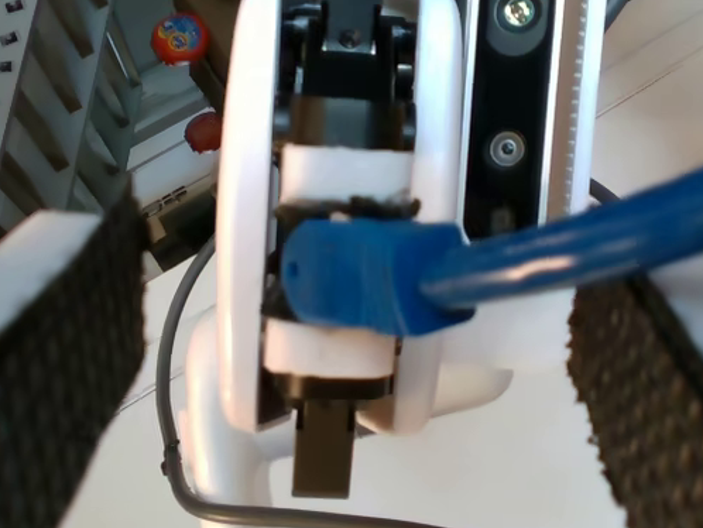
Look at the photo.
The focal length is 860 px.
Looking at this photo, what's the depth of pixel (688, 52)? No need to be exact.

1.79 m

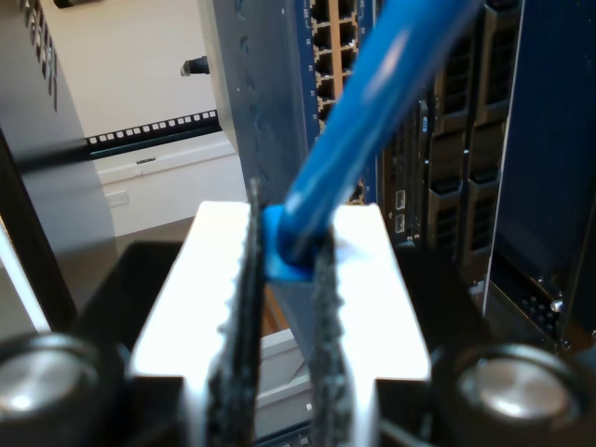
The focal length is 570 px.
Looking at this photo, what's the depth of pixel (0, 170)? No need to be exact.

0.39 m

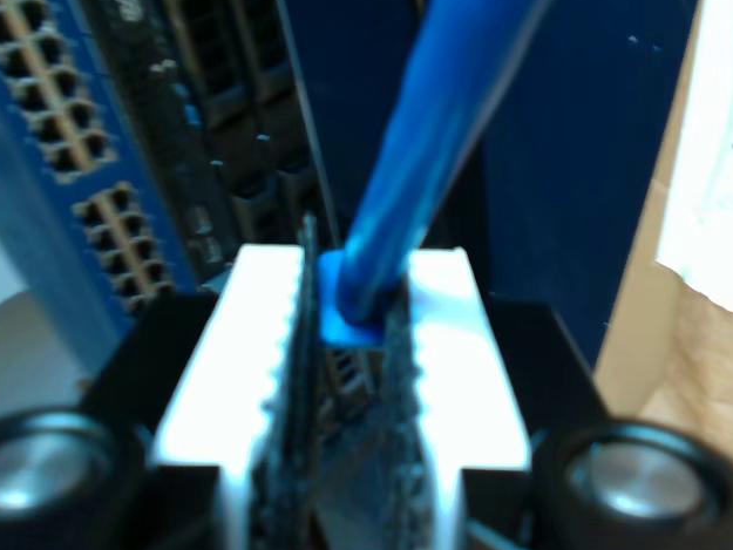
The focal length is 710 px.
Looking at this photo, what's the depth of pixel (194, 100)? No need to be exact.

0.33 m

